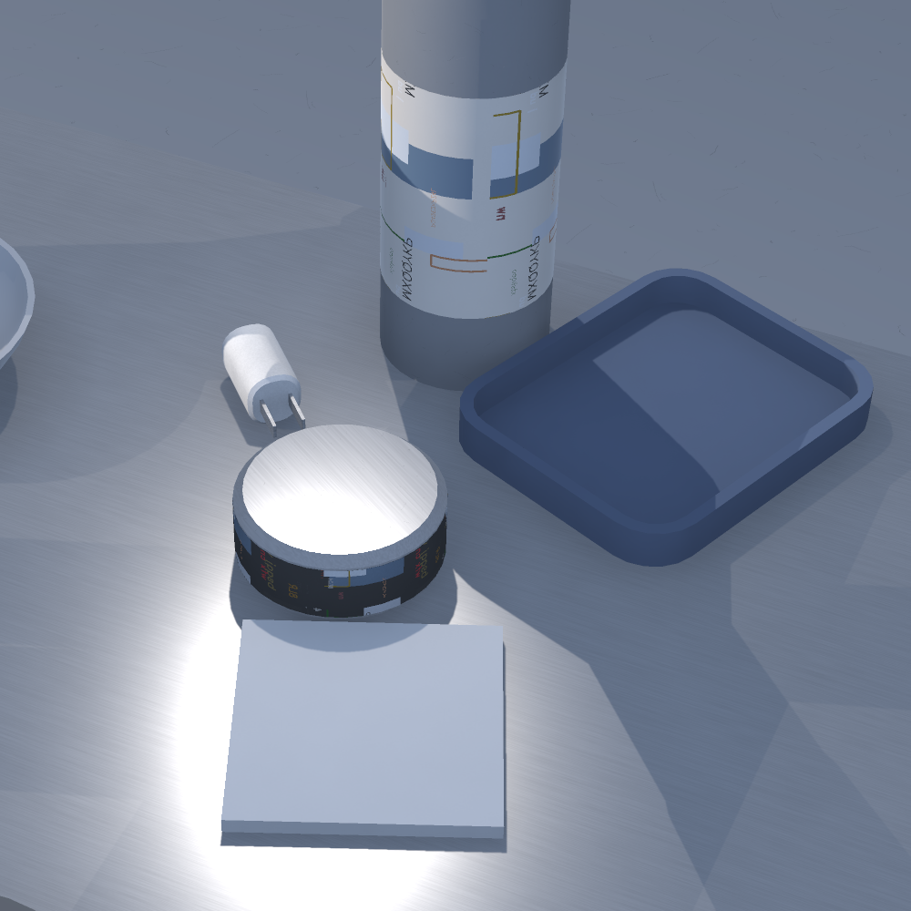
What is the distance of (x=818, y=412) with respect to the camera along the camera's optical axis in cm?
103.5

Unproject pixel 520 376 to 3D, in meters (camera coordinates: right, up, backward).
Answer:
(0.028, 0.034, -1.037)

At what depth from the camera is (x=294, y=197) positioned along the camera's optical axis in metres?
1.153

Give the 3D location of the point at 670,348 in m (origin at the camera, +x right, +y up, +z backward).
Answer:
(0.096, 0.048, -1.066)

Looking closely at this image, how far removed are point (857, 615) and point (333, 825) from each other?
0.766 ft

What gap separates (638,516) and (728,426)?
0.072 metres

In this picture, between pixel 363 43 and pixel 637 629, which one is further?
pixel 363 43

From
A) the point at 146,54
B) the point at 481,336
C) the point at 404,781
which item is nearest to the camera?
the point at 404,781

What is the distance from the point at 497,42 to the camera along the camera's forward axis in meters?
0.930

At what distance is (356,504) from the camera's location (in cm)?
93.6

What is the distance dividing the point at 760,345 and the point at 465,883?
1.088 ft

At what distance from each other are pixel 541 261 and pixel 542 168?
50mm

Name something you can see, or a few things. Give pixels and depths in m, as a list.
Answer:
- tile (367, 730): 0.885 m
- can (340, 521): 0.928 m

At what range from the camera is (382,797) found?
86.0cm

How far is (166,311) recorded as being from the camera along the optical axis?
1083 millimetres

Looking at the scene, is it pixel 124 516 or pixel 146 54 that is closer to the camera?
pixel 124 516

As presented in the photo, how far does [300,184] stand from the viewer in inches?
95.20

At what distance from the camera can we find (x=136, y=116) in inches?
98.62
